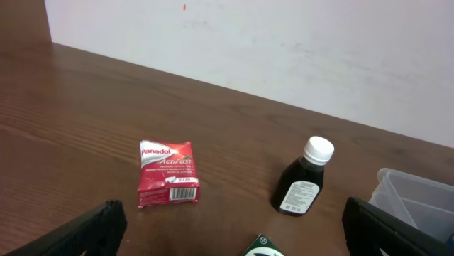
Question: How close are the fingertips to the white cap at (319, 148), distance-wise? Report lengths in inches. Roughly is fine.
Answer: 7 in

Question: On which side, left or right, of the fingers is the red box at (169, 185)?
Answer: left

Question: How far are the tips of the gripper jaws from the bottle at (300, 185)? Report lengths in inches. Roughly is fine.
Answer: 8 in

Question: How far ahead, along the approach direction, is the red box at (169, 185) from the gripper fingers? Report lengths in inches. Roughly is fine.
Answer: 5 in

